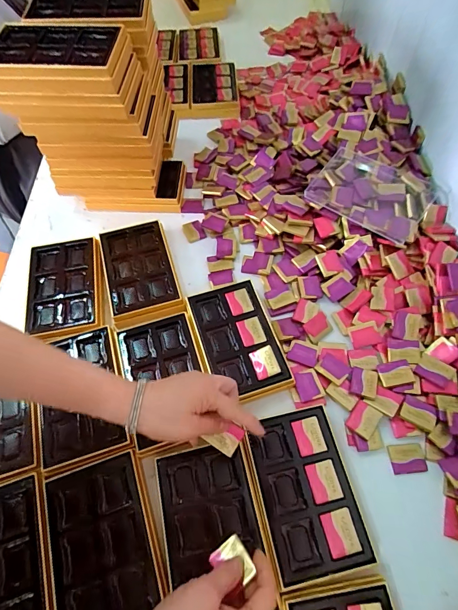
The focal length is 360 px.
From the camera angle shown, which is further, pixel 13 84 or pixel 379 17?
pixel 379 17

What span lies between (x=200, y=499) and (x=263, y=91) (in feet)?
2.763

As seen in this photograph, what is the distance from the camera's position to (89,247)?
57.5cm

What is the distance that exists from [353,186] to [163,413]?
1.558 feet

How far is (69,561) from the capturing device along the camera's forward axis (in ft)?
1.189

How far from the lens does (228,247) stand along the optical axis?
589 millimetres

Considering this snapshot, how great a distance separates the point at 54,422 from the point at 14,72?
428 millimetres

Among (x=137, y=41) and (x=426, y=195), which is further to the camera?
(x=426, y=195)

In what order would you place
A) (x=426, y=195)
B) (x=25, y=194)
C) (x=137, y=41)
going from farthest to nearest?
(x=25, y=194) → (x=426, y=195) → (x=137, y=41)

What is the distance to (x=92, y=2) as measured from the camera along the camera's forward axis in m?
0.535

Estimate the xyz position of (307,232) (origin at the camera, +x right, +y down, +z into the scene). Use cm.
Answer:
(12.6, -11.7, 57.2)

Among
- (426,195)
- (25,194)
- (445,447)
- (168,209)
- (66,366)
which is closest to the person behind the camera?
(66,366)

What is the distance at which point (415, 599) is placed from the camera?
1.194 feet

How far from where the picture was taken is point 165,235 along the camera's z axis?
23.46 inches

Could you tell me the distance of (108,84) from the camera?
0.439m

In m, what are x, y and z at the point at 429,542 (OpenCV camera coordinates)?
(0.218, 0.259, 0.388)

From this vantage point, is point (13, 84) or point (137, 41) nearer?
point (13, 84)

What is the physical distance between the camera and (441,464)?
42.2 cm

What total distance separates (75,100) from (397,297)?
0.512 meters

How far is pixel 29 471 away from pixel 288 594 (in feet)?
0.998

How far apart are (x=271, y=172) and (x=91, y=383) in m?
0.507

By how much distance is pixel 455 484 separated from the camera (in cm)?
40.2

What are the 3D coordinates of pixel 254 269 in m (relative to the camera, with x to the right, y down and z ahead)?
(0.041, -0.056, 0.572)
